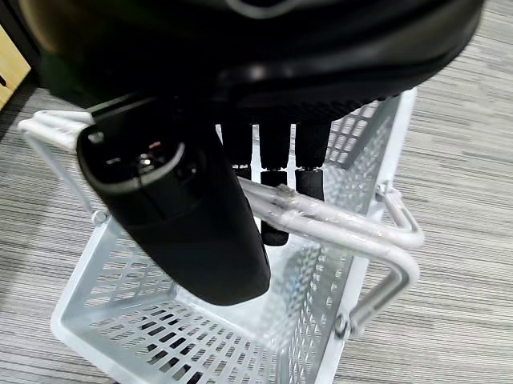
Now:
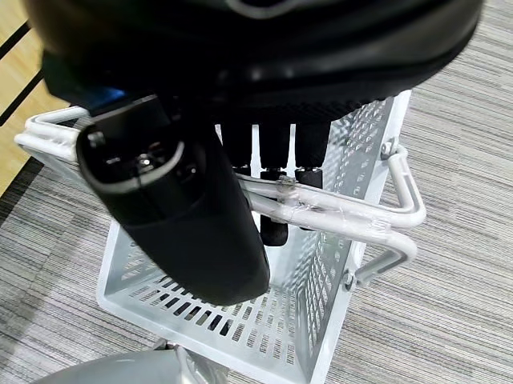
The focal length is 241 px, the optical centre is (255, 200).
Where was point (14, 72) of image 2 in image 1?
out of view
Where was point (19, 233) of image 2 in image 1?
out of view
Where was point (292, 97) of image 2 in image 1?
on the gripper
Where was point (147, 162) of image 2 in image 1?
on the gripper
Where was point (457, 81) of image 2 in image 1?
hidden
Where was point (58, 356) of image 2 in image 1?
out of view
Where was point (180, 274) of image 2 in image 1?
on the gripper
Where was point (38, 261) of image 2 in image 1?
out of view
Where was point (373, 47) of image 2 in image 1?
on the gripper
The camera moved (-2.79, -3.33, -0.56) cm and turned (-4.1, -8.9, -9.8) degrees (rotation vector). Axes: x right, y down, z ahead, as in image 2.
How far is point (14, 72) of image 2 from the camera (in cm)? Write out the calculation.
Same point in image 1: out of view, so can't triangulate
Depth ≈ 51.7 cm
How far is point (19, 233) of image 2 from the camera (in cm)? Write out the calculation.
Same point in image 1: out of view, so can't triangulate
Depth ≈ 64.2 cm
